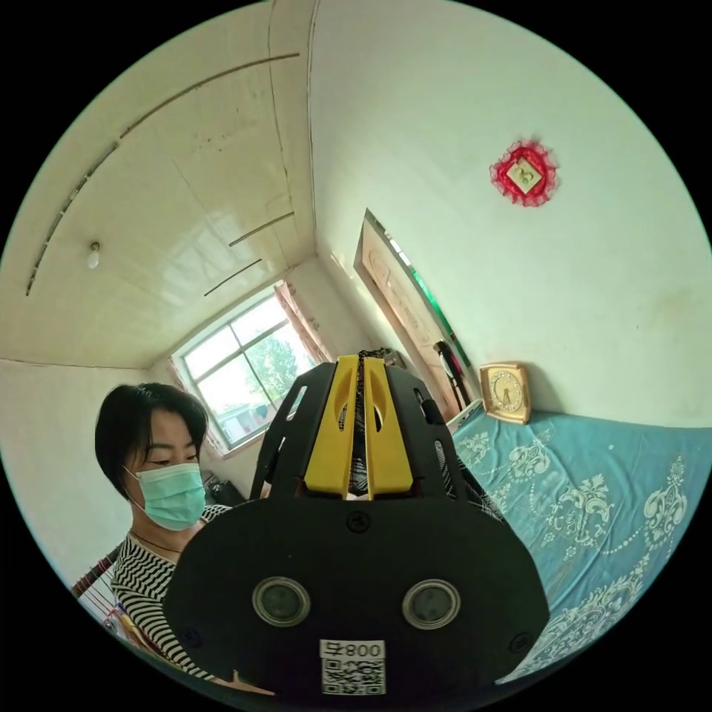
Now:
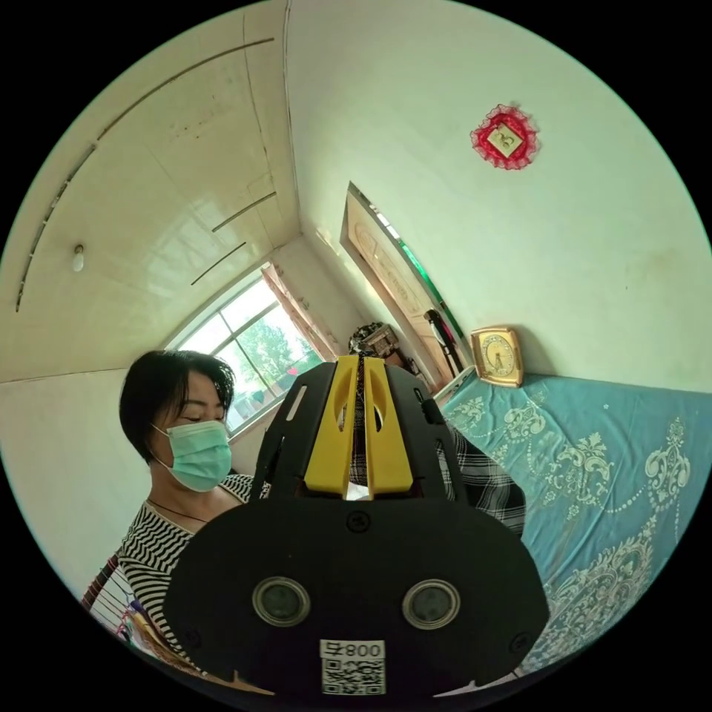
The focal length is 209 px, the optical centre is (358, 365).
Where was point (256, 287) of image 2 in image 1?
[268, 303]
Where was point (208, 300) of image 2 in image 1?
[219, 311]
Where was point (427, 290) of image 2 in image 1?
[438, 321]
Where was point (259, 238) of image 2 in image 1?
[274, 256]
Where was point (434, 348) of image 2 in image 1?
[441, 378]
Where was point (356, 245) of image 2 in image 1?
[369, 271]
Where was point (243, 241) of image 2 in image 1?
[259, 257]
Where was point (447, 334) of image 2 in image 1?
[456, 366]
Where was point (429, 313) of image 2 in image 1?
[439, 344]
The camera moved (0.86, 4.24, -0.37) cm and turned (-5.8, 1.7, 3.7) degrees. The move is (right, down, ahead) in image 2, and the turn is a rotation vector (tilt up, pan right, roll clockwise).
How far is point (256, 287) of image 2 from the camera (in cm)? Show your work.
Same point in image 1: (268, 303)
Lens distortion: too large to triangulate
Estimated depth: about 338.7 cm
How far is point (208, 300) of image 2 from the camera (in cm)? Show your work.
Same point in image 1: (219, 311)
Lens distortion: too large to triangulate
Estimated depth: about 312.3 cm
